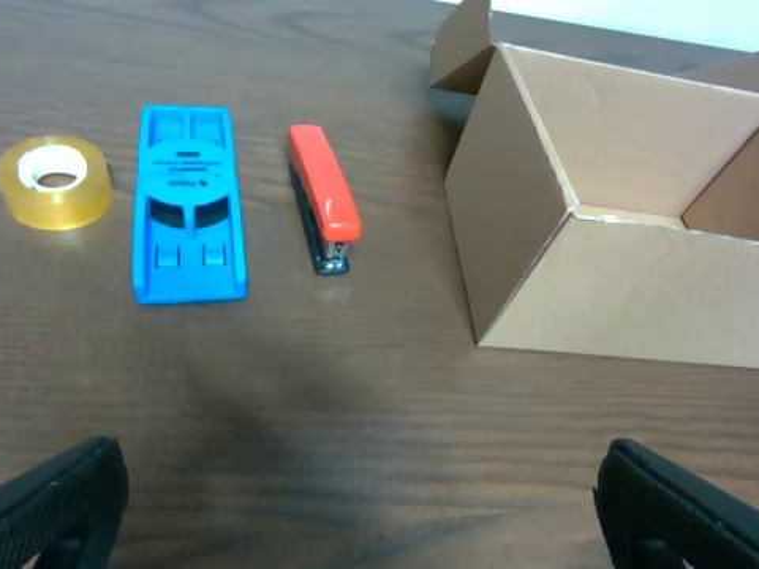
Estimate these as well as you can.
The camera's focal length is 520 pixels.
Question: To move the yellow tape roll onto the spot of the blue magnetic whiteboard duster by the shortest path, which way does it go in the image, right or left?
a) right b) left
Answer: a) right

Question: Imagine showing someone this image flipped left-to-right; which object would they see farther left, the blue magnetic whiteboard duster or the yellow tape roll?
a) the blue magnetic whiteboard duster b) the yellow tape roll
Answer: a) the blue magnetic whiteboard duster

